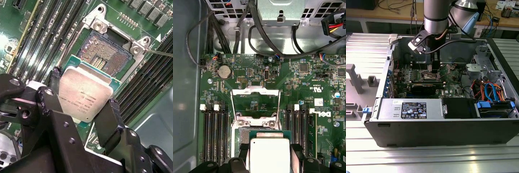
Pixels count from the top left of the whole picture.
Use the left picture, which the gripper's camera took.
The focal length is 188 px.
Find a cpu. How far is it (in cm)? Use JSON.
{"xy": [86, 98], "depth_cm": 14.7}
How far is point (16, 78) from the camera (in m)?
0.110
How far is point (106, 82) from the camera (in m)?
0.147
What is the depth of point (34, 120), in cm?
11.0
